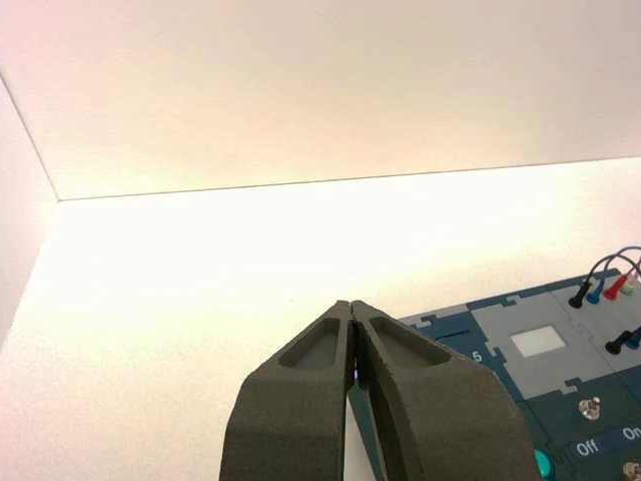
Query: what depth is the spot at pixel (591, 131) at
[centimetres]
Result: 75.3 cm
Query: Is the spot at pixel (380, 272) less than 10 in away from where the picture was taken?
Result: No
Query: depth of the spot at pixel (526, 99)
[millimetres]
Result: 687 mm
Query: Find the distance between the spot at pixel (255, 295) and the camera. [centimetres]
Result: 55.5 cm
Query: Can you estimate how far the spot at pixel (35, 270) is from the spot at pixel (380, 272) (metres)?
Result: 0.462 m
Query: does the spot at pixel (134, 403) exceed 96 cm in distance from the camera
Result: No
